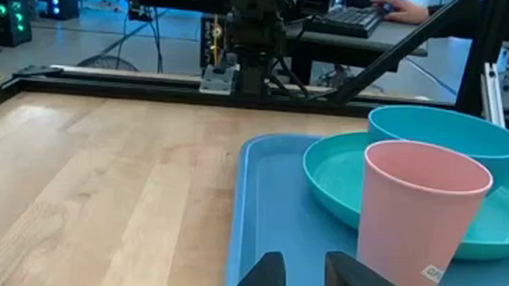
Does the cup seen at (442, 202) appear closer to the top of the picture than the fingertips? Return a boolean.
true

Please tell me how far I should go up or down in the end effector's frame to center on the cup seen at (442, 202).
down by 4.6 cm

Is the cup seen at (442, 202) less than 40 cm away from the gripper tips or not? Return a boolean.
true

